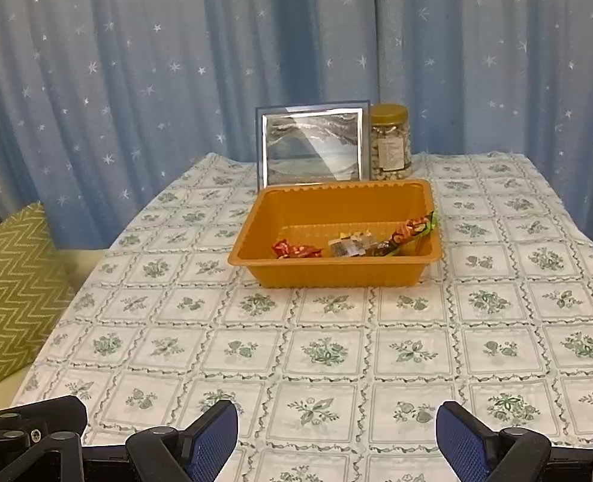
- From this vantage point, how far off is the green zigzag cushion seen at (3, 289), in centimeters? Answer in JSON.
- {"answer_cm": 100.6}
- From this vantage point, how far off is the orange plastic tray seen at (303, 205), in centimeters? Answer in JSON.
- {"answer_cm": 73.2}
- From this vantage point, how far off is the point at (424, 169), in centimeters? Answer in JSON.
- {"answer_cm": 90.0}
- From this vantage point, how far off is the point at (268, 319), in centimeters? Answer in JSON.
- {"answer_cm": 56.4}
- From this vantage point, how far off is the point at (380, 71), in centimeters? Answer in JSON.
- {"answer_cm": 94.0}
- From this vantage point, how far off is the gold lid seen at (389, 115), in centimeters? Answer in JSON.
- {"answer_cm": 82.4}
